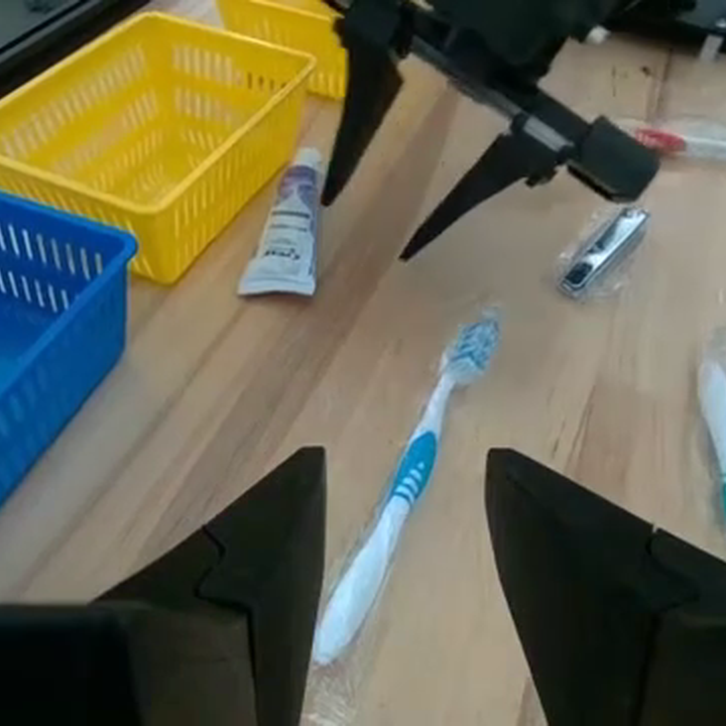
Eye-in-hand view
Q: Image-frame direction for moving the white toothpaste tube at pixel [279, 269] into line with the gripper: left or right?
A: right
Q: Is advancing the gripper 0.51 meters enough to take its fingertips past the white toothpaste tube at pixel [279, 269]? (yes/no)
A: Yes.
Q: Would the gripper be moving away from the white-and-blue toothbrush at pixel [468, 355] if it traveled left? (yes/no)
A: Yes.
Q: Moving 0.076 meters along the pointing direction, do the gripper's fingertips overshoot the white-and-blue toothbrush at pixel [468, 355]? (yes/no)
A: No.
